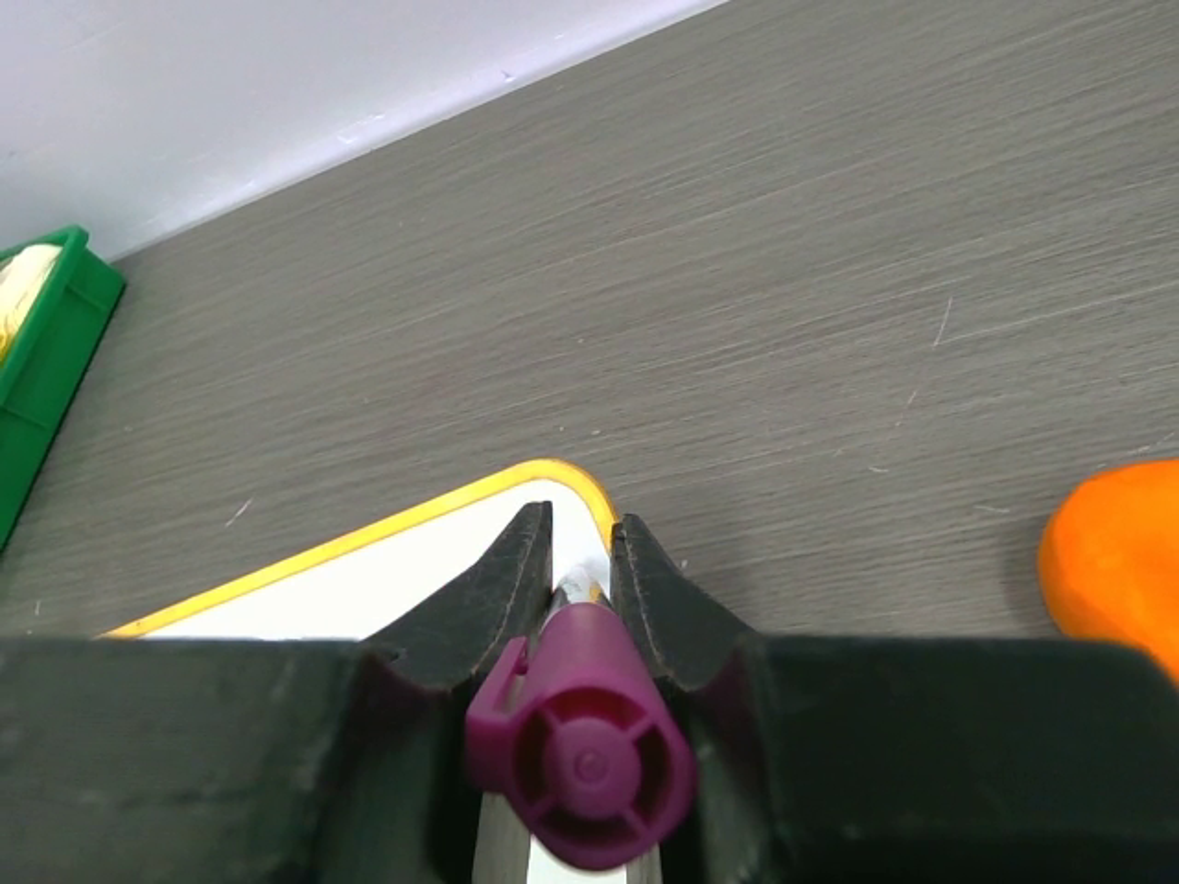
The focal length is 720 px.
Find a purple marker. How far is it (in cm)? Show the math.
Location: (575, 735)
Opposite edges: (518, 815), (647, 672)
Apparent span = √((647 - 518)² + (815 - 672)²) = 193 px
Actual span ≈ 1.5 cm
Depth = focal length × actual span / apparent span = 720 × 1.5 / 193 = 5.6 cm
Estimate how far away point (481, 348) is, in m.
0.45
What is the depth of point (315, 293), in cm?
54.7
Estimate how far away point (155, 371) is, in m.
0.59
